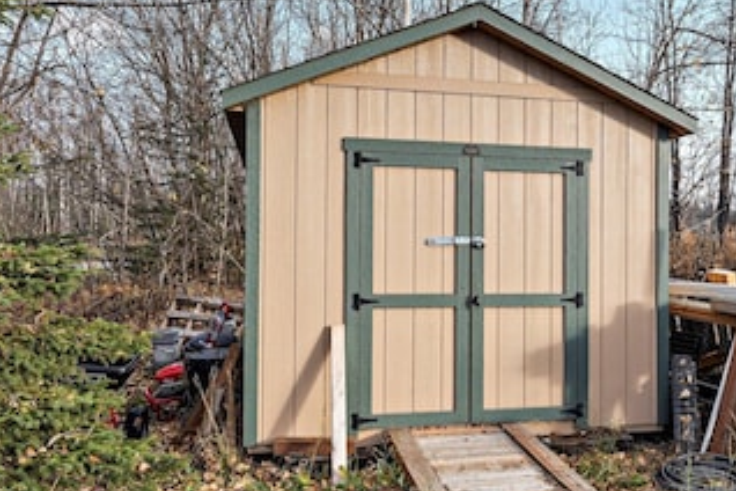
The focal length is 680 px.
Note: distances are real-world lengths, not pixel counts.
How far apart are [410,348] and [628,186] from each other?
6.93 ft

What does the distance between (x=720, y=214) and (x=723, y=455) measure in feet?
38.1

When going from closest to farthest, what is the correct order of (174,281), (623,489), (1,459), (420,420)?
(1,459), (623,489), (420,420), (174,281)

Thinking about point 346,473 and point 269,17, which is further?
point 269,17

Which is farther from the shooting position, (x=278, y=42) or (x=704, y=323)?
(x=278, y=42)

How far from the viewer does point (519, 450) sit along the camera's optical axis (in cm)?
452

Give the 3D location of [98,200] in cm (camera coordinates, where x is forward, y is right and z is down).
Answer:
(1246, -461, -79)

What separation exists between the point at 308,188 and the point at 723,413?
3.38 m

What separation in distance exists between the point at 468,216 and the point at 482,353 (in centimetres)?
103

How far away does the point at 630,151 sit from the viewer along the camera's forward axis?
16.7ft

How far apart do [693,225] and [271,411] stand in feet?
42.5

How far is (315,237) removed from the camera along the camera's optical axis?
15.8 feet

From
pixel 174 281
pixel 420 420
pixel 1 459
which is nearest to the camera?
pixel 1 459

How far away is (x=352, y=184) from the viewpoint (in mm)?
4841

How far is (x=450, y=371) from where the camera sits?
196 inches

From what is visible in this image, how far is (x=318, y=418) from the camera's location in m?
4.85

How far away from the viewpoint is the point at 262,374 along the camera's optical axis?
4784mm

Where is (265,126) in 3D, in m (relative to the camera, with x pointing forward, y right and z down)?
(4.75, -0.68, -0.82)

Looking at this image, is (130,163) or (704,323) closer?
(704,323)

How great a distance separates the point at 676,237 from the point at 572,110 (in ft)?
24.6

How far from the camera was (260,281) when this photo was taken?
4.77m

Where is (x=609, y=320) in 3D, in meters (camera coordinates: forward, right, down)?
(5.09, 1.90, 0.58)

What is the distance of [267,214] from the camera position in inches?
188
